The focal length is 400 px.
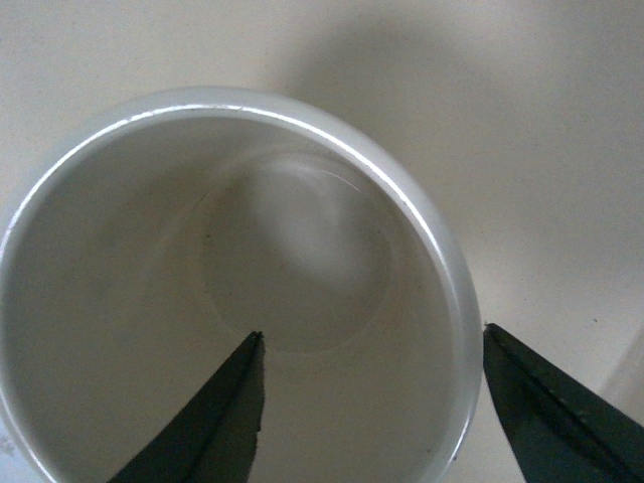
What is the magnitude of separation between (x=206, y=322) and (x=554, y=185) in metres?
0.140

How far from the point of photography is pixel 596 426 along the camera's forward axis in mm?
66

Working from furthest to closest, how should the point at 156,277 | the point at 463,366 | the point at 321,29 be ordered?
the point at 321,29 → the point at 156,277 → the point at 463,366

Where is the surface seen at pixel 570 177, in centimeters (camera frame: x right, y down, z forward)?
(9.3, -2.6, 14.9)

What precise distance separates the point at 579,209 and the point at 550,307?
3.9cm

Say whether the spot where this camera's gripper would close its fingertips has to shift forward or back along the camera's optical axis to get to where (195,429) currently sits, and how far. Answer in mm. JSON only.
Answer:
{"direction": "back", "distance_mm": 33}

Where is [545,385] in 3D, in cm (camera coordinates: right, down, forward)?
(4.2, 2.6, 7.5)

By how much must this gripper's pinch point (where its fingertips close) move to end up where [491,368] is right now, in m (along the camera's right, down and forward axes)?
(0.033, 0.007, -0.004)

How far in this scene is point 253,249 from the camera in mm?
154

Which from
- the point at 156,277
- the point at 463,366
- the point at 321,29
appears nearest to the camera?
the point at 463,366

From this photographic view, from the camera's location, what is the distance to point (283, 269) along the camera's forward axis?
15.4 centimetres

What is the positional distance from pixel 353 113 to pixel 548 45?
74mm

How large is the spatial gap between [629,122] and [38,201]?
18.3 cm

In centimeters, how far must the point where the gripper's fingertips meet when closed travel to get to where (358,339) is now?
5.2

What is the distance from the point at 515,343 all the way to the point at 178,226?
4.21 inches

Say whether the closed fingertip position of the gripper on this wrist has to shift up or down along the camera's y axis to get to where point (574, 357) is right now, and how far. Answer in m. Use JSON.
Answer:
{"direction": "down", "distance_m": 0.022}

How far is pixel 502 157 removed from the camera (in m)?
0.150

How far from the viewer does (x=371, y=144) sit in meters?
0.069

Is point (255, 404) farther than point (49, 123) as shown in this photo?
No

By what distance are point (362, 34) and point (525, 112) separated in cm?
6.7

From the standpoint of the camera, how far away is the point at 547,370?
78mm

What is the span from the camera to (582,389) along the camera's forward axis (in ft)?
0.240

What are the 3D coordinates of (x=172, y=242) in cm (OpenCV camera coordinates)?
(-5.0, -0.1, 13.4)

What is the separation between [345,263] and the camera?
0.152 metres

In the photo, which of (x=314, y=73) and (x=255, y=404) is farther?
(x=314, y=73)

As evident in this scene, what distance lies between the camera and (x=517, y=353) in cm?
8.4

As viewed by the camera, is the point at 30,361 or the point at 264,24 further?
the point at 264,24
